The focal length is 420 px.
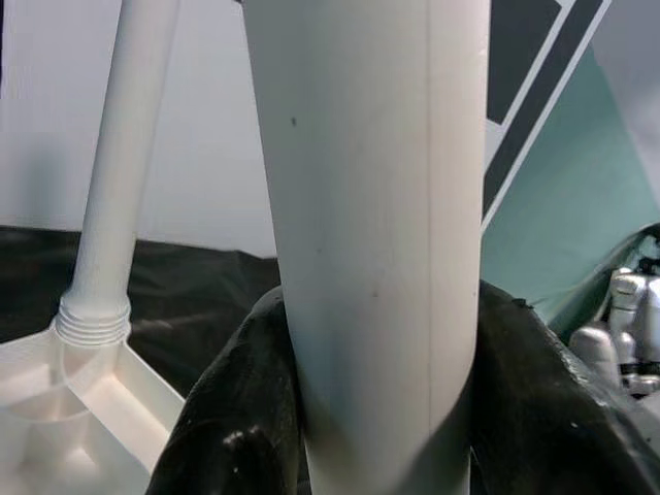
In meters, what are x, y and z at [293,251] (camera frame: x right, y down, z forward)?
(-0.006, 0.000, 0.063)

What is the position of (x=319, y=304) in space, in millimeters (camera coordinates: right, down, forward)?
(-2, 8, 62)

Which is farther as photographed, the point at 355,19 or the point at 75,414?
the point at 75,414

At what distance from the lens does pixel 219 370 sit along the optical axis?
0.211ft

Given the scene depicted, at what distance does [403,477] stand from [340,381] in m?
0.021

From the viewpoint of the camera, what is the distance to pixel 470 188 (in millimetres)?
61

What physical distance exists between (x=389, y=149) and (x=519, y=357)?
3.6 centimetres

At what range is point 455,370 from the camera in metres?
0.065

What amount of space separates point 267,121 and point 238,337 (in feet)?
0.118

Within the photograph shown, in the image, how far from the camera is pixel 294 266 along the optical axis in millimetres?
64

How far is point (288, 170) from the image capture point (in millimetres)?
60

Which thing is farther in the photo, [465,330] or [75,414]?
[75,414]

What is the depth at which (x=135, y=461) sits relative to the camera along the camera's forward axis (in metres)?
0.267

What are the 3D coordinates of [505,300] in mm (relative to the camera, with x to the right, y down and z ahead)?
(30, 9, 72)

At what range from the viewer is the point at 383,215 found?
56 millimetres

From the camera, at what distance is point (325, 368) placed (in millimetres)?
65

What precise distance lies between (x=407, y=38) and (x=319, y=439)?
0.063 m

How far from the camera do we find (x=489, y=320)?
6.9cm

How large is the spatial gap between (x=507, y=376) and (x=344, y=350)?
2.4 cm
